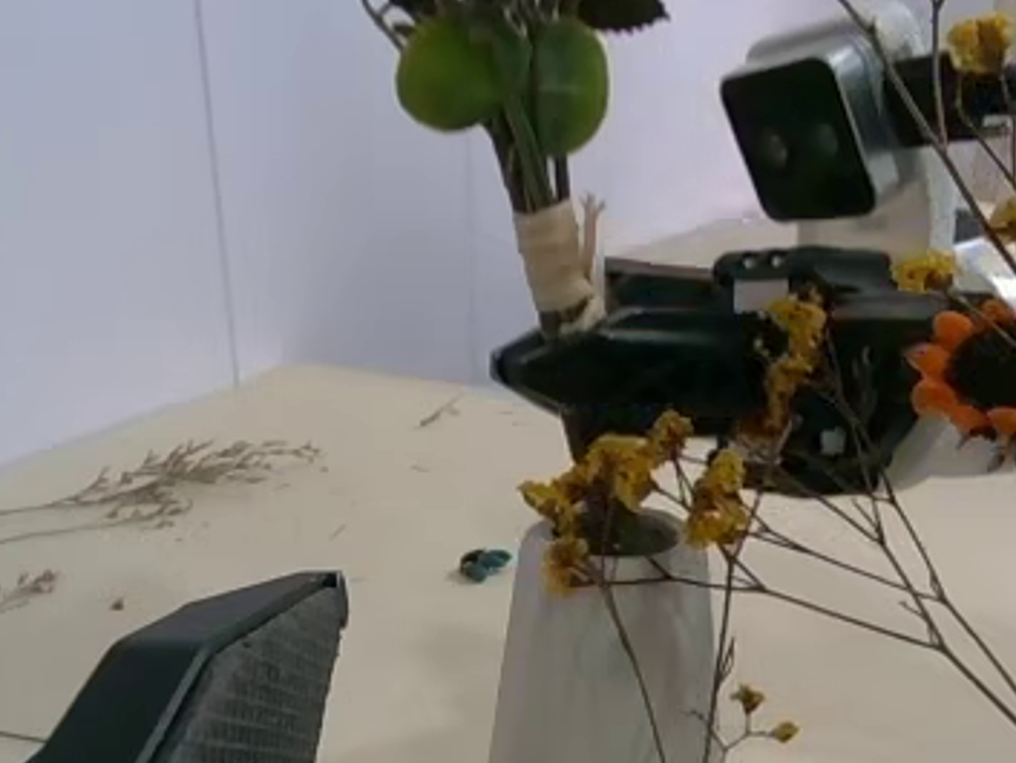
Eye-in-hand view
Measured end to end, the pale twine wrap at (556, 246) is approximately 1.0 inches.
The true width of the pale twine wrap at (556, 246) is 0.6 inches.
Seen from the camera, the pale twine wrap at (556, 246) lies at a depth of 9.6 inches.
